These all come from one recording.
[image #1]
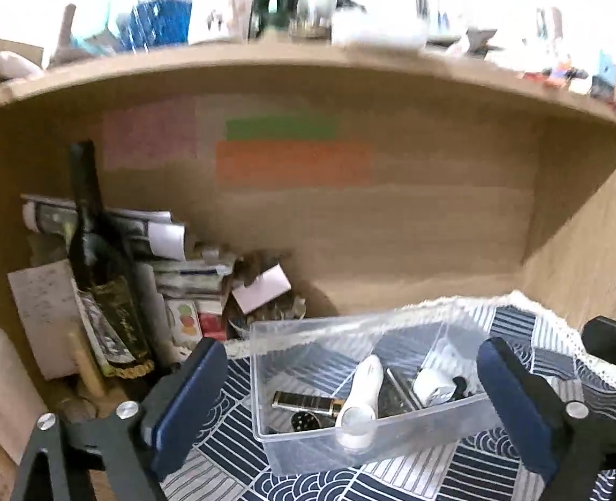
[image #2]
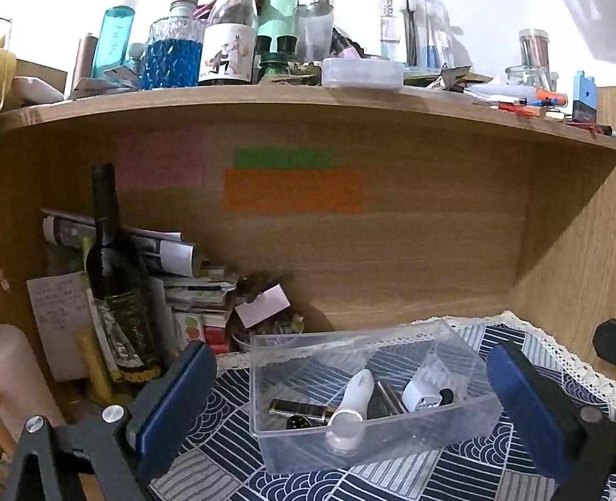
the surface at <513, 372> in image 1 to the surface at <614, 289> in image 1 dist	419 mm
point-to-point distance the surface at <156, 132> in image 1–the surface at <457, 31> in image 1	431 mm
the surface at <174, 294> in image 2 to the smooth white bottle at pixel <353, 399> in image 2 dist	243 mm
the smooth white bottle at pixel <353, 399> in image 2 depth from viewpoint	336 mm
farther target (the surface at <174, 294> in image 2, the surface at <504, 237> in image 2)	the surface at <504, 237> in image 2
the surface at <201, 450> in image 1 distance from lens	269 mm
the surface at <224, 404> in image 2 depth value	354 mm
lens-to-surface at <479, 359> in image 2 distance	320 mm
